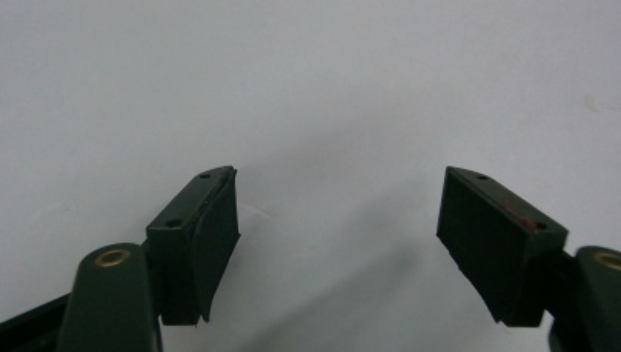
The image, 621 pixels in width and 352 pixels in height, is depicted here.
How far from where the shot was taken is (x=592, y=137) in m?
0.144

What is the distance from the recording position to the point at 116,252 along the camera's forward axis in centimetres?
6.5

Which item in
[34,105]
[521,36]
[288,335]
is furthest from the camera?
[521,36]

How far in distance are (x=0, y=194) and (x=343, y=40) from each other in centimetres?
14.5

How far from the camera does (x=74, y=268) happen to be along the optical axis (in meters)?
0.105

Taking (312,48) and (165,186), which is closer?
(165,186)

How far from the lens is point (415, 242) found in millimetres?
118

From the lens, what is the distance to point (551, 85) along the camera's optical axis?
154 millimetres

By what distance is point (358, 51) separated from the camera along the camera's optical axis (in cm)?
15.2

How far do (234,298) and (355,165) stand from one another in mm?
64

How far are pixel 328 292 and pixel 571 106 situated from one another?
0.454 feet

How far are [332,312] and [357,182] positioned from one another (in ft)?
0.153

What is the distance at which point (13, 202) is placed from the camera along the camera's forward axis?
0.112 m

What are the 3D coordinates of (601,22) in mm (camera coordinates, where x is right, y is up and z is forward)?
(154, 81, 176)

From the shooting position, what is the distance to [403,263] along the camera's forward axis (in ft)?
0.375

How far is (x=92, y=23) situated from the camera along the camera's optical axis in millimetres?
146

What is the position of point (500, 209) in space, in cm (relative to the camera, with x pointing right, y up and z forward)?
(4.2, -0.7, 7.3)

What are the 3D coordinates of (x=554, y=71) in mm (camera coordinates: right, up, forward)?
(116, 50, 158)

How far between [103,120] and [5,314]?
7.0 centimetres

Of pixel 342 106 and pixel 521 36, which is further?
pixel 521 36

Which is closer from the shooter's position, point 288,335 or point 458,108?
point 288,335

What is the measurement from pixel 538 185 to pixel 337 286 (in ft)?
0.297

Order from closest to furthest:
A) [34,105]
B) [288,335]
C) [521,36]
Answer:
1. [288,335]
2. [34,105]
3. [521,36]
